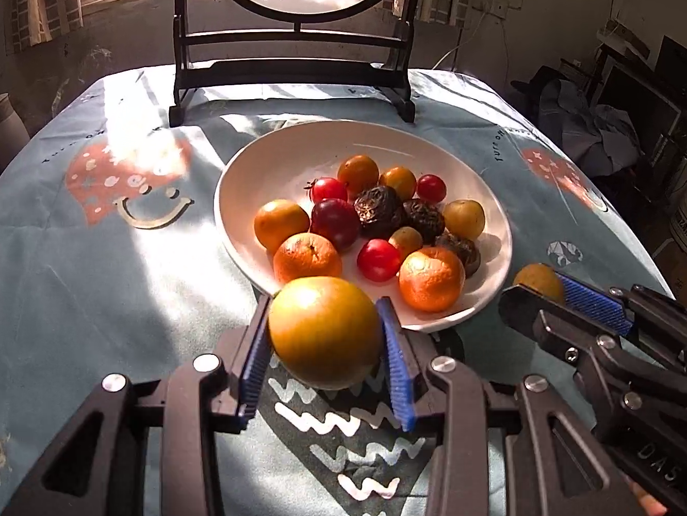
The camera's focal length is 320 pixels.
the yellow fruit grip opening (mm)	38
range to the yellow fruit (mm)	92
